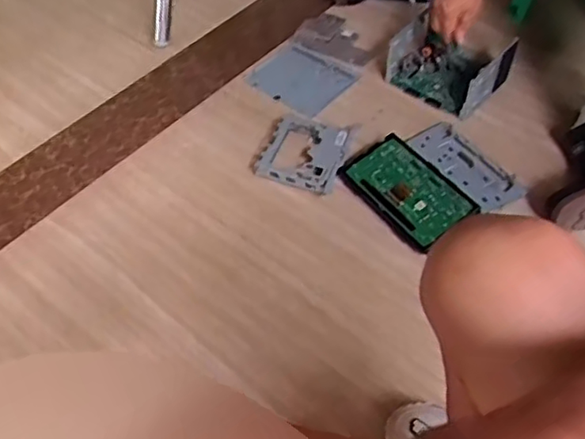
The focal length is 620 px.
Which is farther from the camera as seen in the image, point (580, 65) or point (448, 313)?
point (580, 65)

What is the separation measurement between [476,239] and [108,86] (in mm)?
958

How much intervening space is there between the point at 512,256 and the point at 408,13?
965 mm

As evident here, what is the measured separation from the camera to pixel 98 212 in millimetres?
1014

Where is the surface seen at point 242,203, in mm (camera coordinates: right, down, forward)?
(-84, -27, 1038)

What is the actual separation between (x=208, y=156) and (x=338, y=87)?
11.11 inches

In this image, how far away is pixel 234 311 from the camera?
35.83 inches

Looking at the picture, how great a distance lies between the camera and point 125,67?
4.006ft

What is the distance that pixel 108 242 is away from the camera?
969 millimetres

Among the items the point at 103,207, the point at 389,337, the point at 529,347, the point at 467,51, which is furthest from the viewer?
the point at 467,51

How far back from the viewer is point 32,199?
103.0cm

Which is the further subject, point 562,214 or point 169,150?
point 169,150

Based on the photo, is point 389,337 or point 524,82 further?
point 524,82

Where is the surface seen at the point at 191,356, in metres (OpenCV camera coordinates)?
(-0.142, 0.193, 0.861)

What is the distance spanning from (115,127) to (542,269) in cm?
89.7

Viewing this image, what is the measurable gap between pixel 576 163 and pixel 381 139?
0.305 meters

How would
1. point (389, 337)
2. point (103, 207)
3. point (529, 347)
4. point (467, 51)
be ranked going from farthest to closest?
1. point (467, 51)
2. point (103, 207)
3. point (389, 337)
4. point (529, 347)

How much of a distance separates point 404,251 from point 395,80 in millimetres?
375

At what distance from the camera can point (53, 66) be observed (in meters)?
1.233

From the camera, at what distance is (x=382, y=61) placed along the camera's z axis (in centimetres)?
119.9

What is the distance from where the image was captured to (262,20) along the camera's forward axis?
134.9 centimetres

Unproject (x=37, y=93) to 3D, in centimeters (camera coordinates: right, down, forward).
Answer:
(-50.2, -24.9, 118.8)

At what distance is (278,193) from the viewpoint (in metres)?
1.027
